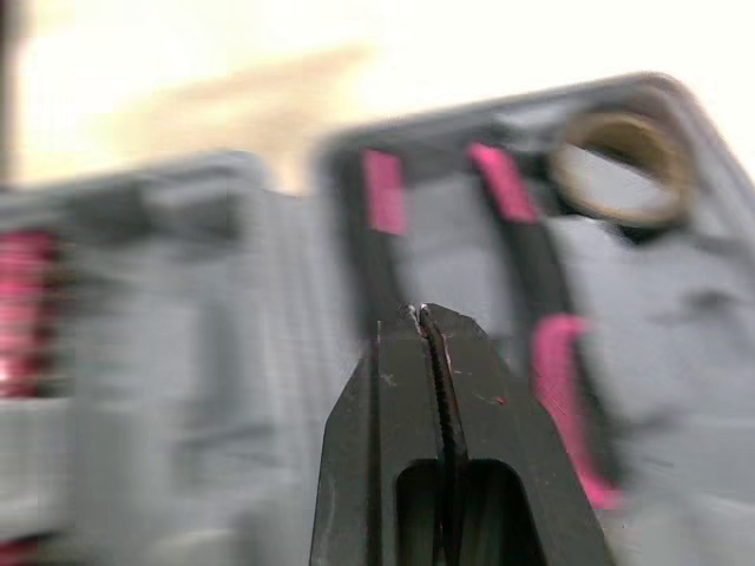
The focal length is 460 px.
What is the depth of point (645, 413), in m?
0.109
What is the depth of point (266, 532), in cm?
9.7
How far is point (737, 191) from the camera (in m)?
0.124
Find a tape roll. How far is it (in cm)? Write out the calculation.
Pixel: (622, 135)
Endpoints: (557, 146), (692, 192)
Span in the image = sqrt((692 - 557)**2 + (192 - 146)**2) = 143 px
Real span ~ 4.0 cm
Depth = focal length * real span / span in the image = 460 * 4.0 / 143 = 12.9 cm
